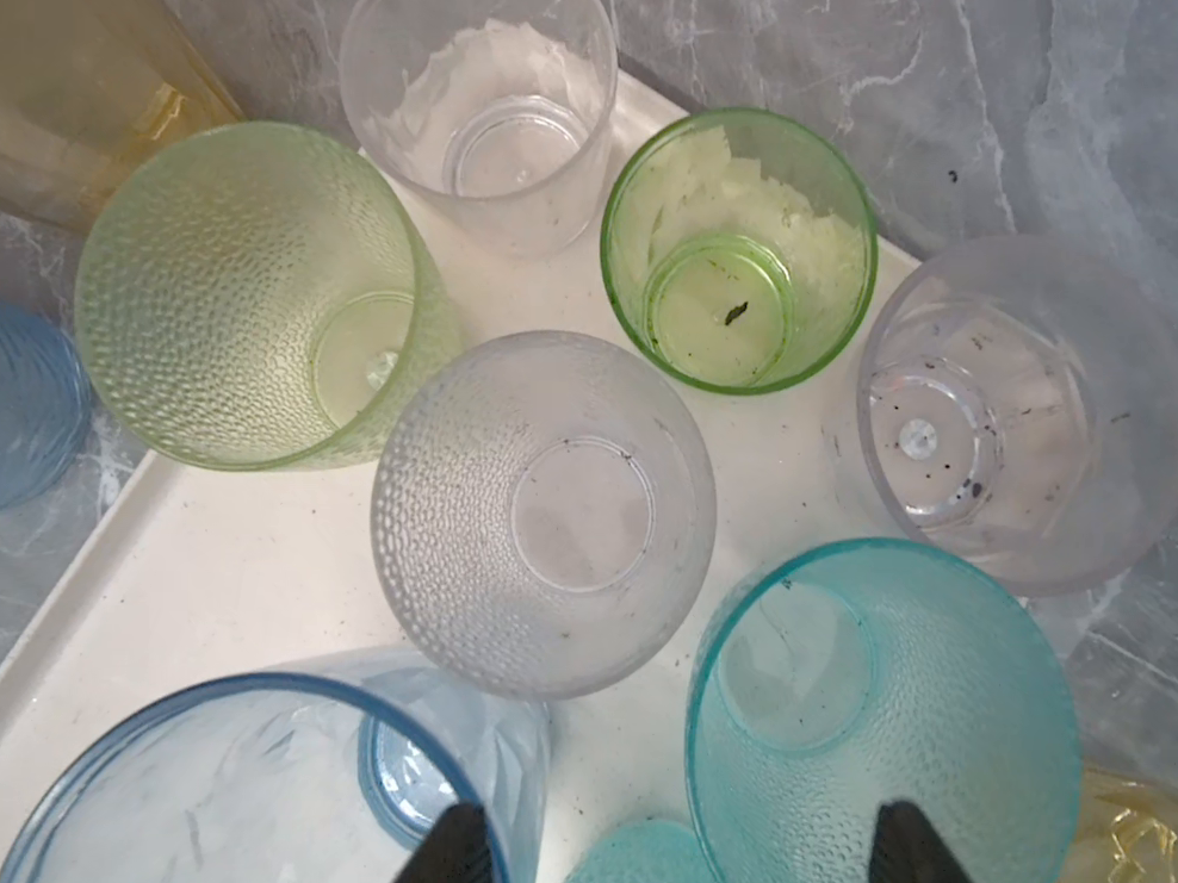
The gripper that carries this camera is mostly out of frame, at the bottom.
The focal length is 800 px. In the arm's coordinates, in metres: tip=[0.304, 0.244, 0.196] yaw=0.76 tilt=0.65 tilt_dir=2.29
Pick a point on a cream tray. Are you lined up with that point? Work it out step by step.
Cream tray: at (172, 610)
Spot straight below the gripper: (674, 724)
Error right in the picture: about -0.163 m
Error up in the picture: about 0.013 m
Picture right, in the arm's axes = (cos(yaw), sin(yaw)) = (cos(0.76), sin(0.76)) = (0.725, 0.689)
Picture up, in the arm's axes = (-sin(yaw), cos(yaw)) = (-0.689, 0.725)
Move = error right * picture right + error up * picture up = -0.163 * (0.725, 0.689) + 0.013 * (-0.689, 0.725) = (-0.127, -0.103) m
New position = tip + move = (0.304, 0.244) + (-0.127, -0.103) = (0.177, 0.141) m
Length of the move = sqrt((-0.127)^2 + (-0.103)^2) = 0.164 m
Lined up (within 0.02 m)? 0.164 >= 0.02, so no
